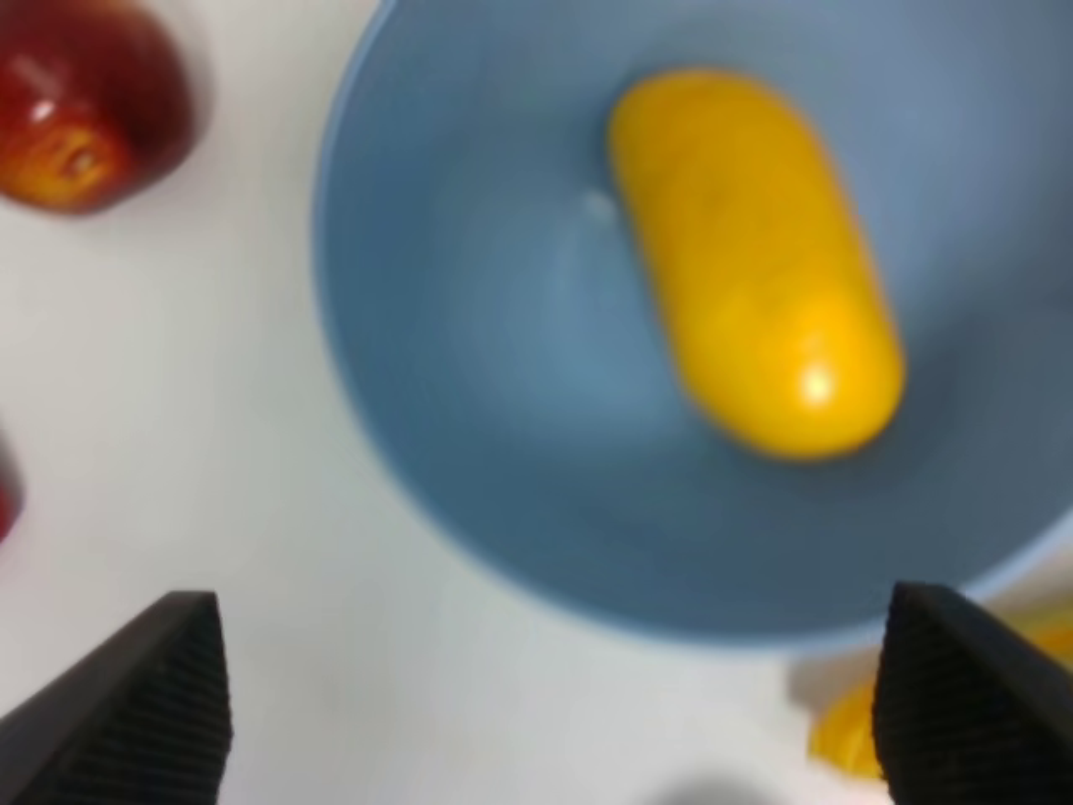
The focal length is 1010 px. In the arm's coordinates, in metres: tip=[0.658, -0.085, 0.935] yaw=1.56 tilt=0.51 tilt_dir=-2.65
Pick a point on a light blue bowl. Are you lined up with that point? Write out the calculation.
Light blue bowl: at (468, 418)
Spot straight below the gripper: (689, 562)
Offset right in the image ~ -0.060 m
Offset up in the image ~ 0.036 m
Image right, in the arm's axes = (cos(yaw), sin(yaw)) = (cos(1.56), sin(1.56)) = (0.011, 1.000)
Image up, in the arm's axes = (-sin(yaw), cos(yaw)) = (-1.000, 0.011)
Move = offset right * image right + offset up * image up = -0.060 * (0.011, 1.000) + 0.036 * (-1.000, 0.011) = (-0.037, -0.060) m
New position = tip + move = (0.658, -0.085) + (-0.037, -0.060) = (0.621, -0.145) m
Length of the move = sqrt((-0.037)**2 + (-0.060)**2) = 0.070 m
Lined up (within 0.02 m)? 0.070 >= 0.02, so no
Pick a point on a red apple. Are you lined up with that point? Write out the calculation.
Red apple: at (76, 101)
Spot straight below the gripper: (689, 562)
Offset right in the image ~ -0.192 m
Offset up in the image ~ 0.138 m
Image right, in the arm's axes = (cos(yaw), sin(yaw)) = (cos(1.56), sin(1.56)) = (0.011, 1.000)
Image up, in the arm's axes = (-sin(yaw), cos(yaw)) = (-1.000, 0.011)
Move = offset right * image right + offset up * image up = -0.192 * (0.011, 1.000) + 0.138 * (-1.000, 0.011) = (-0.140, -0.190) m
New position = tip + move = (0.658, -0.085) + (-0.140, -0.190) = (0.518, -0.275) m
Length of the move = sqrt((-0.140)**2 + (-0.190)**2) = 0.236 m
Lined up (within 0.02 m)? 0.236 >= 0.02, so no
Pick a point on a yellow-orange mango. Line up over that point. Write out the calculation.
Yellow-orange mango: at (753, 262)
Spot straight below the gripper: (689, 562)
Offset right in the image ~ 0.016 m
Offset up in the image ~ 0.071 m
Image right, in the arm's axes = (cos(yaw), sin(yaw)) = (cos(1.56), sin(1.56)) = (0.011, 1.000)
Image up, in the arm's axes = (-sin(yaw), cos(yaw)) = (-1.000, 0.011)
Move = offset right * image right + offset up * image up = 0.016 * (0.011, 1.000) + 0.071 * (-1.000, 0.011) = (-0.071, 0.017) m
New position = tip + move = (0.658, -0.085) + (-0.071, 0.017) = (0.587, -0.068) m
Length of the move = sqrt((-0.071)**2 + 0.017**2) = 0.073 m
Lined up before the move (within 0.02 m)? 0.073 >= 0.02, so no
